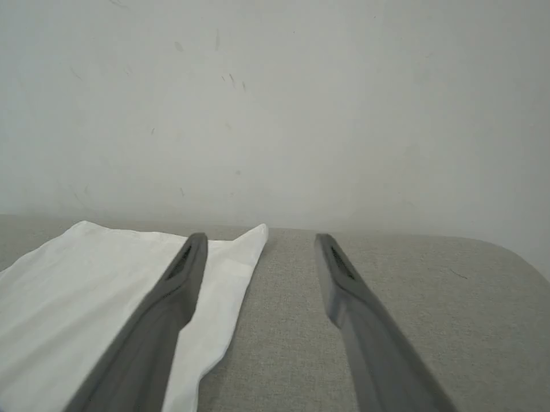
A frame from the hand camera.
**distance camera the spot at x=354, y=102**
The spot at x=354, y=102 sits about 17.4 inches away.

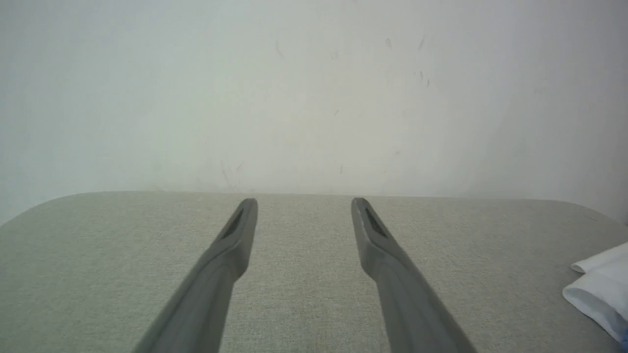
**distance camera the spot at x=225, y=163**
The spot at x=225, y=163 sits about 21.6 inches away.

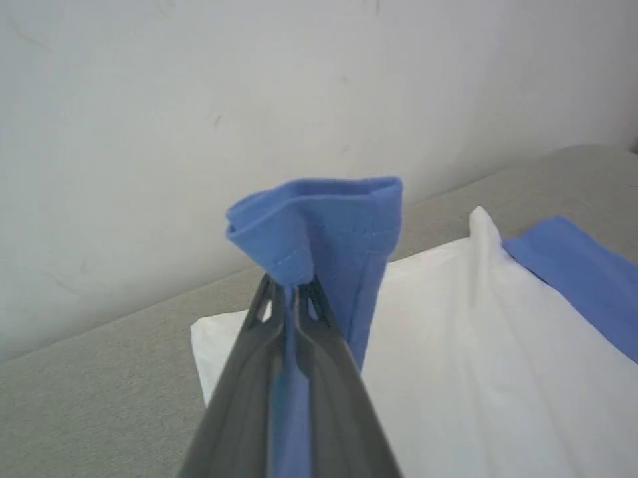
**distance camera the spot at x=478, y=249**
The spot at x=478, y=249 sits about 14.1 inches away.

